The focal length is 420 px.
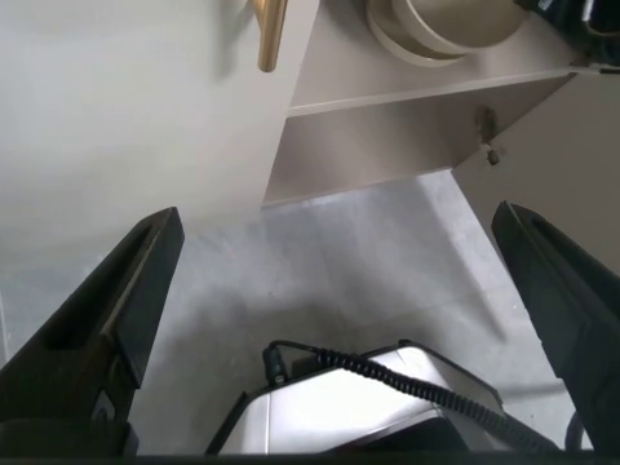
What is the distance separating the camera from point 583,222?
1.902ft

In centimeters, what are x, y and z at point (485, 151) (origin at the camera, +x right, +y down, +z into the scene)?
(28.2, -13.1, 68.6)

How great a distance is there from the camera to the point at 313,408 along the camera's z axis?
0.52 meters

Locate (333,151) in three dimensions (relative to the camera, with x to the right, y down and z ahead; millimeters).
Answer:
(40, -139, 733)

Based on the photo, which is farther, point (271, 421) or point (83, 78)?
point (271, 421)

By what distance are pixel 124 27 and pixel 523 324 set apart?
0.89 metres

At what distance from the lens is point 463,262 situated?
0.88 meters

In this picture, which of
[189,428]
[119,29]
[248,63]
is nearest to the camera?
[119,29]

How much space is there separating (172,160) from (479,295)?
693 millimetres

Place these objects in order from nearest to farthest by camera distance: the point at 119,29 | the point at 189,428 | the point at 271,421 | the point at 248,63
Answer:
the point at 119,29, the point at 248,63, the point at 271,421, the point at 189,428

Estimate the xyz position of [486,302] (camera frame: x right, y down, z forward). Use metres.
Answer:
(0.360, 0.144, 0.865)

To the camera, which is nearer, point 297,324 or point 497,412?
point 497,412

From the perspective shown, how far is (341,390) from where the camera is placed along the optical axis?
0.53 m

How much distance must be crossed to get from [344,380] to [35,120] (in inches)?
16.63

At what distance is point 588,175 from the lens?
21.50 inches

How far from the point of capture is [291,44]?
293mm

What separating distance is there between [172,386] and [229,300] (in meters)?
0.17

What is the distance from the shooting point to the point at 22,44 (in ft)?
0.71

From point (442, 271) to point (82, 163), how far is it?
0.70m

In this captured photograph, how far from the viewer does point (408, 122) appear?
0.78 metres

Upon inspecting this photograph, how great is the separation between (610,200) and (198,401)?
0.68 m

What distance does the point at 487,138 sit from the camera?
0.68m
